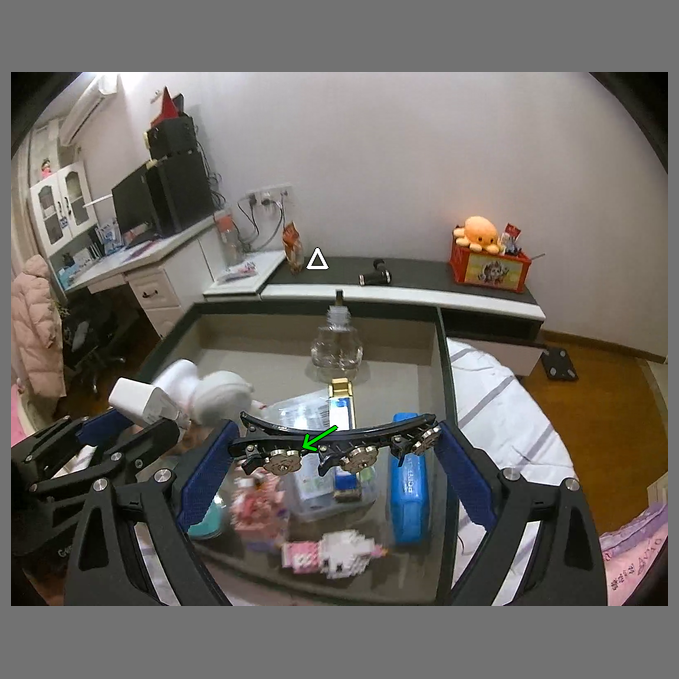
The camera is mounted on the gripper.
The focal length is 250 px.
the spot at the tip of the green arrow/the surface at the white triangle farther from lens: The surface at the white triangle.
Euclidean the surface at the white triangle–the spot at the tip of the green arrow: 119.5 cm.
